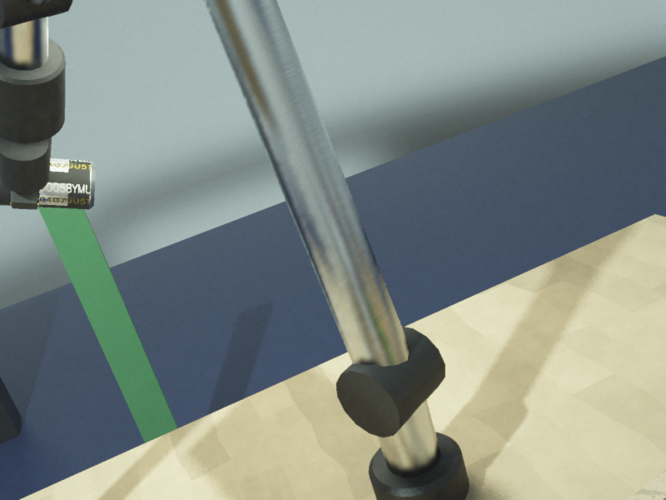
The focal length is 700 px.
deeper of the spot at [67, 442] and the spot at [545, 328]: the spot at [67, 442]
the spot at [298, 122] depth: 440 millimetres
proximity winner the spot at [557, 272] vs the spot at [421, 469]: the spot at [421, 469]
